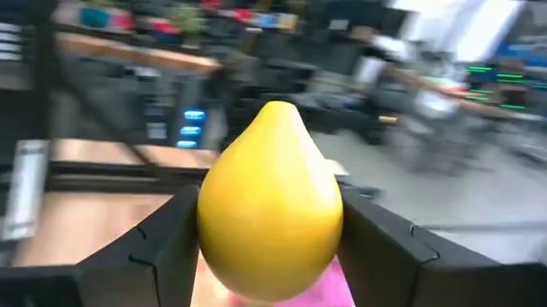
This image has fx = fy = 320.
- Hey, how wide's the fruit near [270, 205]? In metres, please. Reply in plain English.
- 0.043 m wide.
